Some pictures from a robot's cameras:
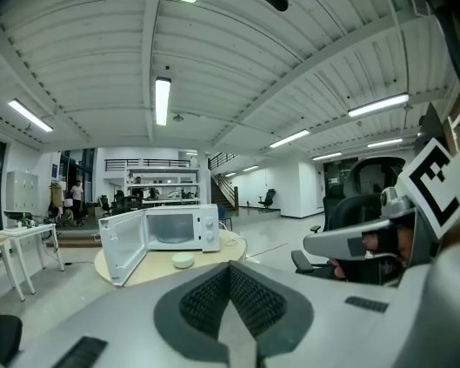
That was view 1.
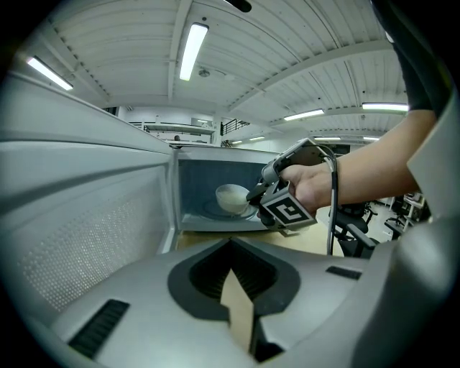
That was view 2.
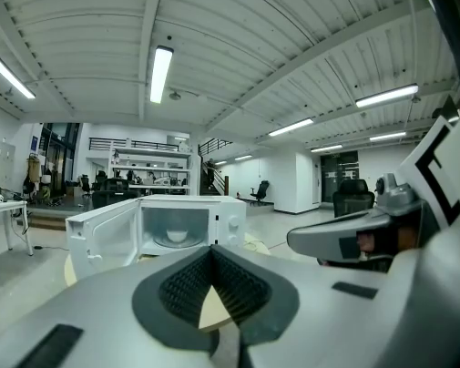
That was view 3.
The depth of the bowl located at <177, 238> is 0.58 m.
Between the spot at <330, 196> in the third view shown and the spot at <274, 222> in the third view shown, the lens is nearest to the spot at <274, 222> in the third view shown.
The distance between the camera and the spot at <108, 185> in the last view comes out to 1.09 m.
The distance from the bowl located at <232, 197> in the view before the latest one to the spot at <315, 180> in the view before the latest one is 0.21 m.
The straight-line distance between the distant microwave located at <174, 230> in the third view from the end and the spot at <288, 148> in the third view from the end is 5.20 m.
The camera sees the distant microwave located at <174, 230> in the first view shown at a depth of 0.77 m.
